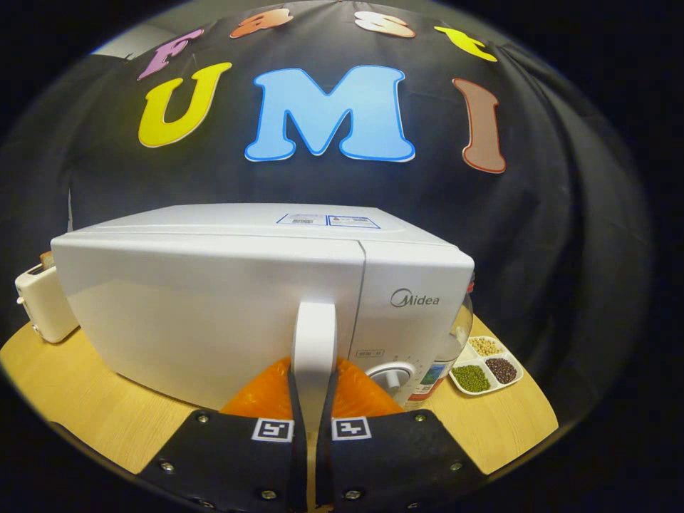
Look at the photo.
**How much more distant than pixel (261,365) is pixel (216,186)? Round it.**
32 centimetres

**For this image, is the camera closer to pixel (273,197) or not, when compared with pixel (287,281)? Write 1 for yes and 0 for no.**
0

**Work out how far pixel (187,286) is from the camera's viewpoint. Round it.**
11 centimetres

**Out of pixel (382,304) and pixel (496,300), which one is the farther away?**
Pixel (496,300)

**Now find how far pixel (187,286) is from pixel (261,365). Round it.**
8 centimetres

